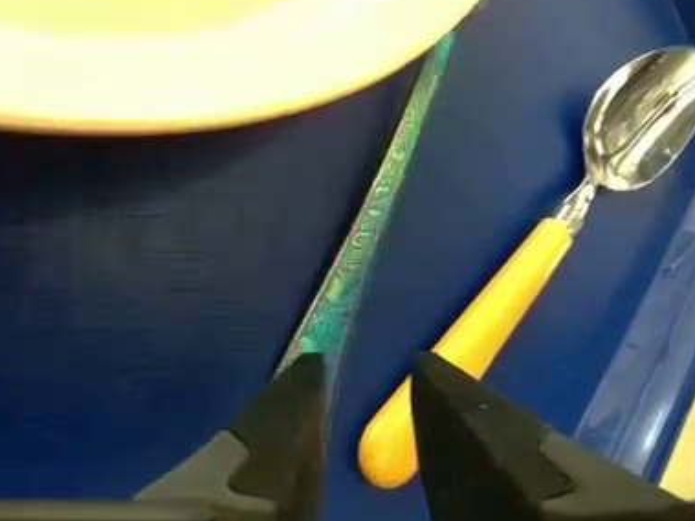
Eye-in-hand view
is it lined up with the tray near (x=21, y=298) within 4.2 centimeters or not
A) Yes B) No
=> B
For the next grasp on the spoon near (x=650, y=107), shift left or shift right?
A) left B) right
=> B
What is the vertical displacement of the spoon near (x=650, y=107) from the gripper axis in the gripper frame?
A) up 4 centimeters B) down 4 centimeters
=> A
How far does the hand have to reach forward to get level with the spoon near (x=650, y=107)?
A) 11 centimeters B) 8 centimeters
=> A
